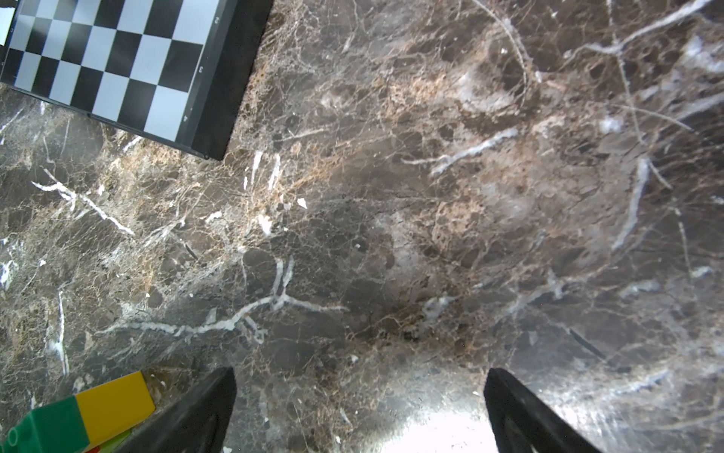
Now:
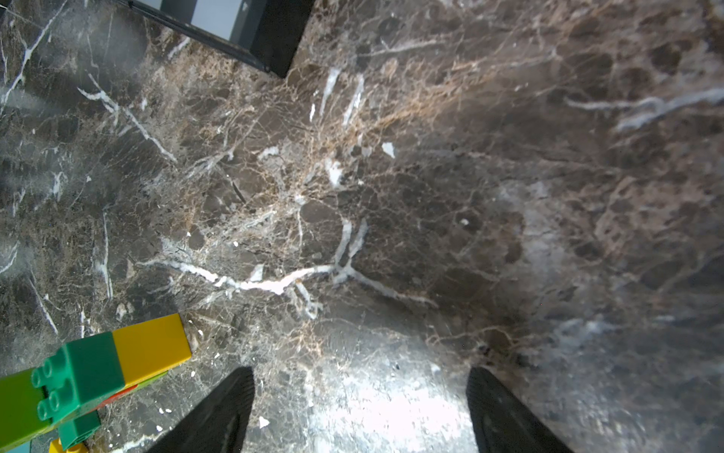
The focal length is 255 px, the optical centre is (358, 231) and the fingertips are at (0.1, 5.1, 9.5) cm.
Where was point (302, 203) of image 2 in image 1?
[244, 251]
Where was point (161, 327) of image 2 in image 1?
[124, 385]
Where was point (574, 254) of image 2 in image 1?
[424, 255]
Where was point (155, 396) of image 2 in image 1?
out of view
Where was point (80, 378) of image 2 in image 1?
[46, 444]
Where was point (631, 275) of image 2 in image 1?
[456, 262]
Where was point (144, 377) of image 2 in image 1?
[107, 439]
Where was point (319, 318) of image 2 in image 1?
[266, 342]
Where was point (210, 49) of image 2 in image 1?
[159, 143]
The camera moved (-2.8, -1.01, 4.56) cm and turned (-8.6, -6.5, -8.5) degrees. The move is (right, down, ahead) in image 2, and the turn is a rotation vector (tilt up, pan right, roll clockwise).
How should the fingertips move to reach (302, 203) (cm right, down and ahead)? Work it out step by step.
In image 1: (244, 251)
Lens distortion: small
Corrected for the turn = (244, 251) rotated by (8.6, 6.5, 8.5) degrees = (278, 198)
Shift in x = 278 - 302 = -24 px
Pixels from centre = 278 - 358 = -80 px
Depth = (focal length × move right - pixels from centre × move ahead) / shift = (255 × (-2.8) - (-80) × 4.56) / (-24) = (-714 - (-364.8)) / (-24) = -349.2 / (-24) = 14.5 cm
Right of the camera = (x - centre x) × depth / focal length = (302 - 358) × 14.5 / 255 = -3.2 cm
Down from the camera = (y - centre y) × depth / focal length = (203 - 231) × 14.5 / 255 = -1.6 cm
From the fingertips = (right, down, depth) - fingertips = (-3.2, -1.6, 14.5) - (0.1, 5.1, 9.5) = (-3.3, -6.7, 5.0) cm
Between the fingers? no
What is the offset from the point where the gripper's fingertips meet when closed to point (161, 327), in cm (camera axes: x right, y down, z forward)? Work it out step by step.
In image 1: (124, 385)
Lens distortion: small, but non-square pixels can throw off triangulation
Estimated depth ≈ 17.3 cm
Right of the camera ≈ -13.3 cm
Down from the camera ≈ 6.0 cm
From the fingertips = (right, down, depth) - fingertips = (-13.3, 6.0, 17.3) - (0.1, 5.1, 9.5) = (-13.4, 0.9, 7.8) cm
Between the fingers? no
